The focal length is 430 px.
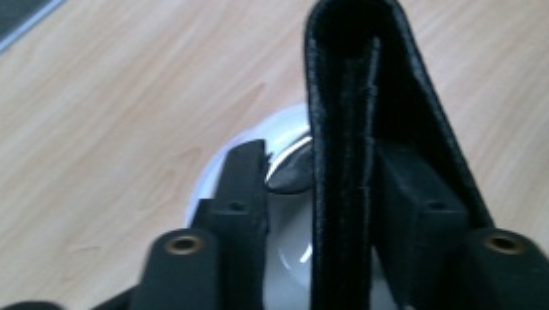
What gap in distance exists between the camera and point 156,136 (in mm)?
327

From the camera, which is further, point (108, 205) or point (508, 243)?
point (108, 205)

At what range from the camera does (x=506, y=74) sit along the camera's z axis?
1.094 feet

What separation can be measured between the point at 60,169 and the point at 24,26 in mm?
965

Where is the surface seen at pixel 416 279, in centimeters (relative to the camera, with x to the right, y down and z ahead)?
(2.5, 2.2, 7.6)

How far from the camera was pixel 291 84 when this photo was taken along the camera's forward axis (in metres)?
0.338

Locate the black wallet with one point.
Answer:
(351, 142)

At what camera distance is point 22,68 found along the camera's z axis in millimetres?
352

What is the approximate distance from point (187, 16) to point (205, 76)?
6.1 cm

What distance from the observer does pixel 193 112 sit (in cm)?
33.3

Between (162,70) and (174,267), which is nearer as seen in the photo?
(174,267)

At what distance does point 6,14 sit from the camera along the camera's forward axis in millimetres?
1100

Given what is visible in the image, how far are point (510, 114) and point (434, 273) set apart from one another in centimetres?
29.2

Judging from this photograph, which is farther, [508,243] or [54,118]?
[54,118]

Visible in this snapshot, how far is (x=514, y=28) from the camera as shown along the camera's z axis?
0.347 metres

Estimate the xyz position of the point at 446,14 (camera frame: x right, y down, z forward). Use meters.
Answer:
(0.142, -0.116, 0.354)

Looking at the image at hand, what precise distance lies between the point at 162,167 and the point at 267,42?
13.2cm

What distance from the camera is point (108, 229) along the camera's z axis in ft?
1.000
